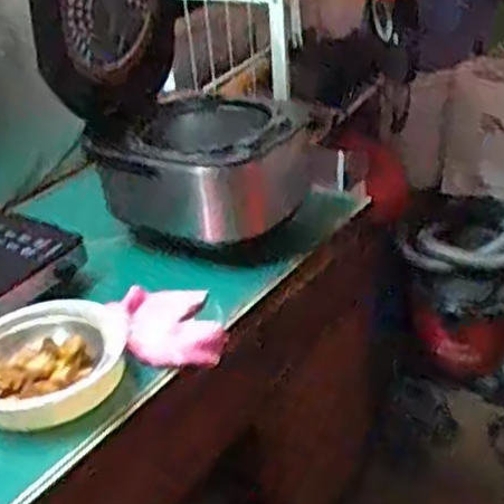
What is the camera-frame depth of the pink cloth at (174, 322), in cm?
108.1
